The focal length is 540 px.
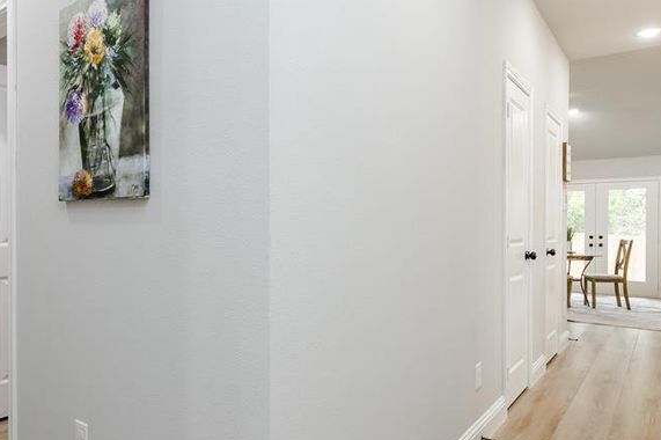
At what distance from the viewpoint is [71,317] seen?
68.3 inches

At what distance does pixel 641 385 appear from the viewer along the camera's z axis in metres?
3.78

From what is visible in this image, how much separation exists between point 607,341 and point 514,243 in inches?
104

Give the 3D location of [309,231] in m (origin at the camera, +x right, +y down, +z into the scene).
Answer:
(-0.06, 0.03, 1.39)

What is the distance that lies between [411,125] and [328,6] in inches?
24.3

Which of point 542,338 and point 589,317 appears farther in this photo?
point 589,317

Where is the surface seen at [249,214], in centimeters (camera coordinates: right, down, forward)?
(-20, -1, 127)

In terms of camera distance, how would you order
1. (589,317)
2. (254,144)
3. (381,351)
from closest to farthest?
(254,144), (381,351), (589,317)

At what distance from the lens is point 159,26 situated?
1472 mm

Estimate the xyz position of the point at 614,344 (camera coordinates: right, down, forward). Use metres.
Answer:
(2.50, 1.12, 5.08)

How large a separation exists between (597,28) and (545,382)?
8.58 feet

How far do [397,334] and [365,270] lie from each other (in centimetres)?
33

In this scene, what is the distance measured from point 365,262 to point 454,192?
0.84m

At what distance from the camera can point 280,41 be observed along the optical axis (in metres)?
1.29

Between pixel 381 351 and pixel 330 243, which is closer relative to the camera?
pixel 330 243

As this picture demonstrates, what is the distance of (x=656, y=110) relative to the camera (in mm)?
7261

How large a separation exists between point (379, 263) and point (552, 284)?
318cm

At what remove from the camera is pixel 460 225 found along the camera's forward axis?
2.41 metres

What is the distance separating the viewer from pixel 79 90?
5.54 feet

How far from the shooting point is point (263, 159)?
1.25m

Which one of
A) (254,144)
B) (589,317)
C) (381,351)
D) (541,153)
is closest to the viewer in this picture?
(254,144)

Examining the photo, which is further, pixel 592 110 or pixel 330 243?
pixel 592 110

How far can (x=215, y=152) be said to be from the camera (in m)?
1.34
